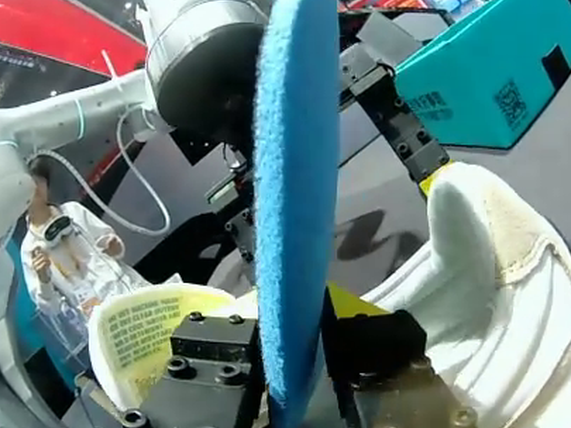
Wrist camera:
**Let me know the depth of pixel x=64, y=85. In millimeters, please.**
Approx. 4405 mm

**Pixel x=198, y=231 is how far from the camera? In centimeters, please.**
Approx. 265 cm

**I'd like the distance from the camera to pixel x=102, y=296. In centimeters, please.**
Approx. 101 cm

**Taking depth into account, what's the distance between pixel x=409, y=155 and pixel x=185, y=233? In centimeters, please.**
Approx. 269 cm

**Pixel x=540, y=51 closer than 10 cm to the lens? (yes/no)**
No

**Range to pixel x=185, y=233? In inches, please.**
Approx. 104 in

